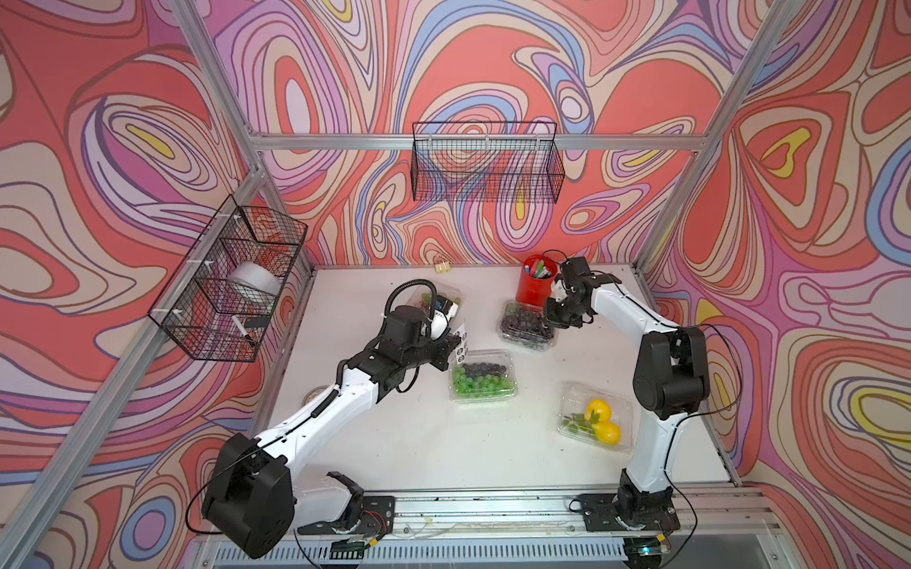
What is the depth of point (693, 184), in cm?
98.8
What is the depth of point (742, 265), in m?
0.81
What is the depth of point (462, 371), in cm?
92.7
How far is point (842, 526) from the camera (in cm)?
61.7
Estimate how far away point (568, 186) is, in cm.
103.8
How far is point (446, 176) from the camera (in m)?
1.02
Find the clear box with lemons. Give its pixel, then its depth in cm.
(584, 416), 84.9 cm
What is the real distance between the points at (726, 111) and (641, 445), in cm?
81.3
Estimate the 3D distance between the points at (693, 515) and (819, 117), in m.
0.79
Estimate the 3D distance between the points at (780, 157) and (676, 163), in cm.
27.7
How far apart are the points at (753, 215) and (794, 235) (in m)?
0.11
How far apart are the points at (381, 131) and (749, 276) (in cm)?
95.6
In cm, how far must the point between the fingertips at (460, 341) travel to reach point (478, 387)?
15.6
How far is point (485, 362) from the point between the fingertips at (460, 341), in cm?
18.3
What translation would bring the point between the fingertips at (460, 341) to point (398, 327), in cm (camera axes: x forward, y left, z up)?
-19.8, 11.1, 4.9
